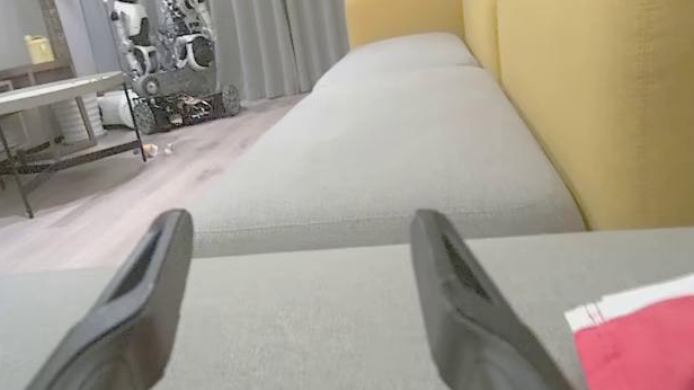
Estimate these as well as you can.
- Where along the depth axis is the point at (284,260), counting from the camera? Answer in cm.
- 52.2 cm.
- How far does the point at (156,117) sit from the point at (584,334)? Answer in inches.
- 134.5 in.
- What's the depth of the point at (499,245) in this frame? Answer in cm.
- 49.9 cm.
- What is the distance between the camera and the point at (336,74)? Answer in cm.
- 203.1 cm.
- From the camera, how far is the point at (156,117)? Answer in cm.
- 340.3 cm.
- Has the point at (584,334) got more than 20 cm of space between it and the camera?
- Yep.
